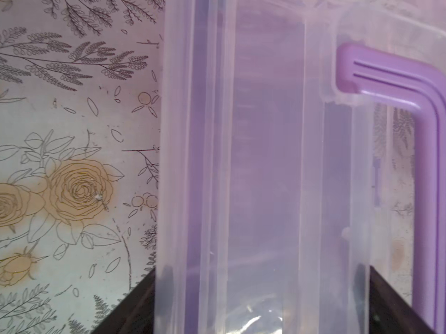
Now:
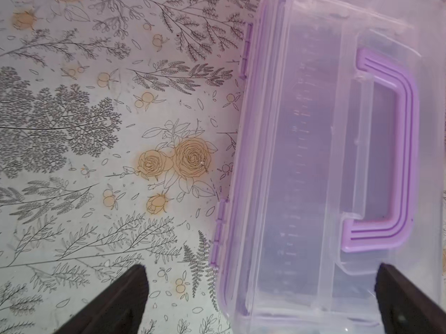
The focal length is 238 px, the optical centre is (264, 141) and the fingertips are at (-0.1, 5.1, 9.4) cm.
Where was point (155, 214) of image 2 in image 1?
[13, 286]
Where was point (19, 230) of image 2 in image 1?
out of view
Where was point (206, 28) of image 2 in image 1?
out of view
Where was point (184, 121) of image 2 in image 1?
[63, 135]
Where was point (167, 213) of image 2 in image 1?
[36, 279]
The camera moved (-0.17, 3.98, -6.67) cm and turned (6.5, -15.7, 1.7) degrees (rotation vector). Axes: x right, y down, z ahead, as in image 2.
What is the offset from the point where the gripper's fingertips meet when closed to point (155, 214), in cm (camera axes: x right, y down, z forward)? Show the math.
Match in image 1: (13, 286)
Lens distortion: small
Corrected for the turn = (13, 286) rotated by (-6.5, 15.7, -1.7) degrees = (114, 296)
Disparity in y = 296 - 214 = 82 px
Pixels from centre = 296 - 141 = 155 px
Depth = (focal length * move down - pixels from centre * move ahead) / disparity = (238 * 3.98 - 155 * (-6.67)) / 82 = (947.24 - (-1033.85)) / 82 = 1981.09 / 82 = 24.2 cm
Right of the camera: about -11.0 cm
Down from the camera: about 7.0 cm
Offset = (right, down, depth) - fingertips = (-11.0, 7.0, 24.2) - (-0.1, 5.1, 9.4) = (-10.9, 1.9, 14.8) cm
If I closed now, would that point be between the fingertips? no
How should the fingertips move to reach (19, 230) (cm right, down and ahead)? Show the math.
Match in image 1: out of view, so can't triangulate
Estimated depth: about 22.3 cm
Right of the camera: about -23.0 cm
Down from the camera: about 7.8 cm
Offset = (right, down, depth) - fingertips = (-23.0, 7.8, 22.3) - (-0.1, 5.1, 9.4) = (-22.9, 2.7, 12.9) cm
If I closed now, would that point be between the fingertips? no
